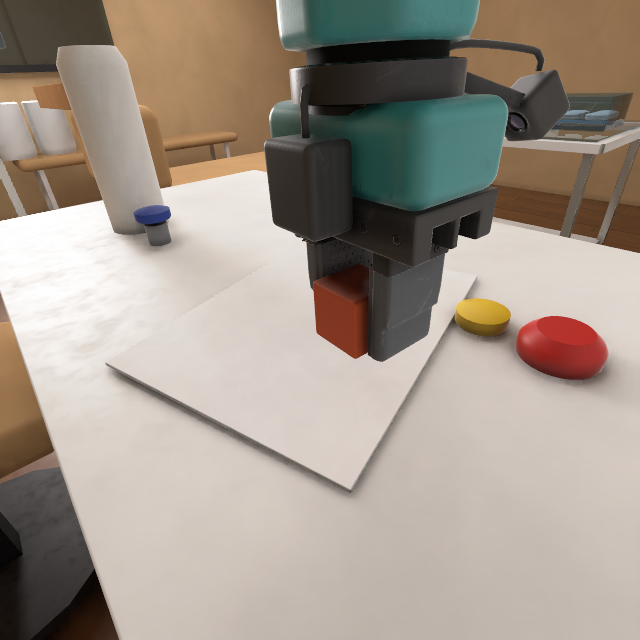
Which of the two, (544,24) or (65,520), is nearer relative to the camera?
(65,520)

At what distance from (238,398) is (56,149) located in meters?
3.61

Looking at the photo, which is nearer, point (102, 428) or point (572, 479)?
point (572, 479)

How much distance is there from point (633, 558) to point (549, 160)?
162.53 inches

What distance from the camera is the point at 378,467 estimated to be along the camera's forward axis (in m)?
0.26

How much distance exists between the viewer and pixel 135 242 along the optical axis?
0.66 m

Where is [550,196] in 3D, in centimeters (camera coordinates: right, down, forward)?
(210.1, -112.6, 349.6)

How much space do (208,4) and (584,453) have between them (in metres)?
4.92

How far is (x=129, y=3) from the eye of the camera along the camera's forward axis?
3.38 metres

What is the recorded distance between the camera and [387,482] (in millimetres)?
248

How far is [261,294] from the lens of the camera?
0.46 metres

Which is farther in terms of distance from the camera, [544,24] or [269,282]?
[544,24]

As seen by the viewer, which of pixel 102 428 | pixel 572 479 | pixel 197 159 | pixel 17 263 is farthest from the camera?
pixel 197 159

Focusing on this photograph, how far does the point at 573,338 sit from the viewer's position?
0.32 m

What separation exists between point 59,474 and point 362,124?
1359 mm

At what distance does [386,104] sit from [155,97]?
4525 millimetres

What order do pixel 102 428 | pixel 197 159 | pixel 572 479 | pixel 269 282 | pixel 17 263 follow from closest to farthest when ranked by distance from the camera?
pixel 572 479, pixel 102 428, pixel 269 282, pixel 17 263, pixel 197 159

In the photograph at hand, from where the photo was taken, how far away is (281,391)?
317 millimetres

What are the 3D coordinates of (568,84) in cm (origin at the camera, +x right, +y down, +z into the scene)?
(206.2, -195.4, 318.3)

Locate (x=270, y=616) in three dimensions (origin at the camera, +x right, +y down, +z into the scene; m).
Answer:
(-0.024, 0.146, 0.189)

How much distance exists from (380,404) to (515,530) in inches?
4.61

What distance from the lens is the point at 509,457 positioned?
0.26 metres

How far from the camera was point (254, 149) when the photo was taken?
467.1cm
